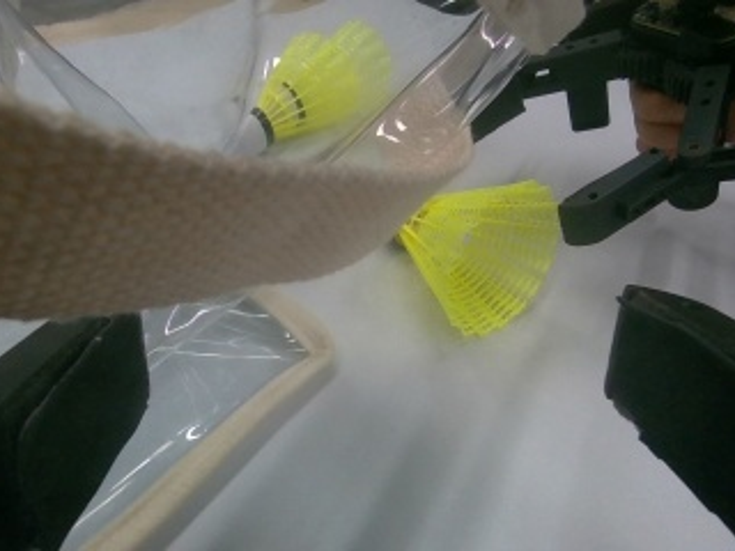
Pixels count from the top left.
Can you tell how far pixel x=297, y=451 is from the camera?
0.160 m.

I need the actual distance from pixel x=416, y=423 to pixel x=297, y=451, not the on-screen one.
0.043 m.

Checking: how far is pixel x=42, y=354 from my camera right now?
0.063 m.

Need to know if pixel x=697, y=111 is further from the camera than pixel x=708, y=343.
Yes.

